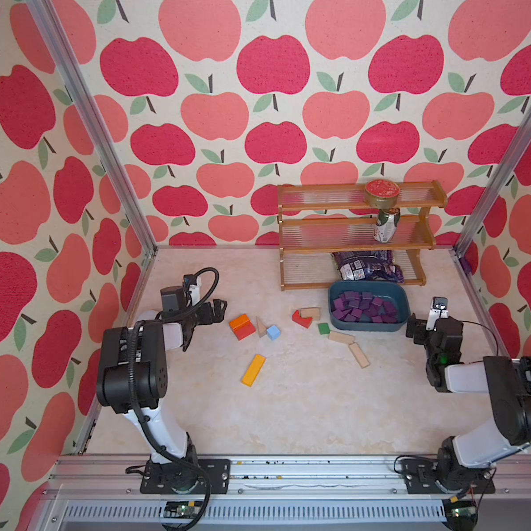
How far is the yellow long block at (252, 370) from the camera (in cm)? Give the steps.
Actual size ≈ 9.1 cm
Endpoints: (245, 385), (260, 355)
Size in the image = √((260 − 245)² + (385 − 355)²) = 34 px
Focal length ≈ 320 px
Depth = focal length × actual size / size in the image = 320 × 9.1 / 34 = 85.6 cm
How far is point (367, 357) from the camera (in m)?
0.946
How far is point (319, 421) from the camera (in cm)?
83.5
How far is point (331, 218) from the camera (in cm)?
117.6
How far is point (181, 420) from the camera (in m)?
0.836
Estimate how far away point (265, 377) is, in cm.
91.3
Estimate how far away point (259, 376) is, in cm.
91.1
